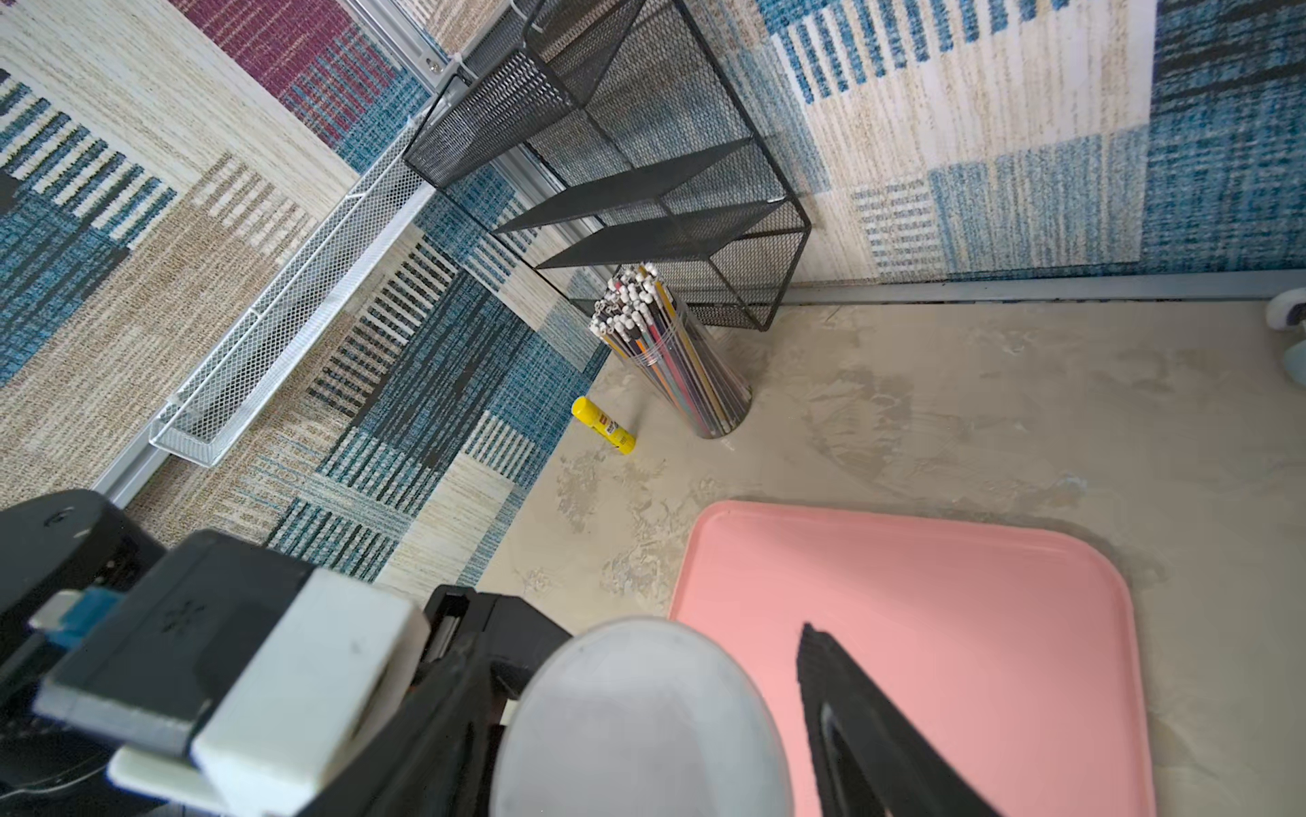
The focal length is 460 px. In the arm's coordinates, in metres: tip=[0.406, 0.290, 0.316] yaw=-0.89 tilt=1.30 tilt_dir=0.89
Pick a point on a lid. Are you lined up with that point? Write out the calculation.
Lid: pixel (636, 721)
Going straight down, the gripper lands at: (648, 666)
Error right in the picture ≈ 0.001 m
Error up in the picture ≈ -0.010 m
Picture right, in the arm's axes = (cos(yaw), sin(yaw)) = (cos(-0.89), sin(-0.89)) = (0.629, -0.777)
Picture up, in the arm's axes = (-sin(yaw), cos(yaw)) = (0.777, 0.629)
Move = error right * picture right + error up * picture up = 0.001 * (0.629, -0.777) + (-0.010) * (0.777, 0.629) = (-0.007, -0.007) m
Target = tip + move = (0.406, 0.290) + (-0.007, -0.007) = (0.399, 0.283) m
Distance to move = sqrt((-0.007)^2 + (-0.007)^2) = 0.010 m
Lined up (within 0.02 m)? 0.010 < 0.02, so yes
